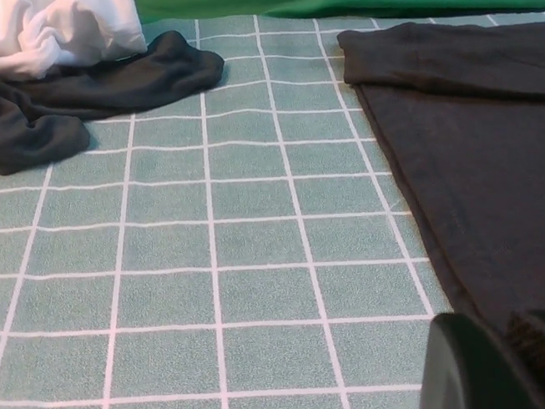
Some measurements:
Query: Hey, which is nearer the camera, point x=518, y=137 or point x=214, y=403?
Result: point x=214, y=403
Query: So how far is point x=353, y=223 from point x=303, y=86, in metres?
Result: 0.160 m
Query: Tell me whether point x=335, y=214 is closer to the camera than point x=68, y=40. (Y/N)
Result: Y
Query: What distance separates point x=88, y=168 from point x=518, y=137, in metres?
Result: 0.260 m
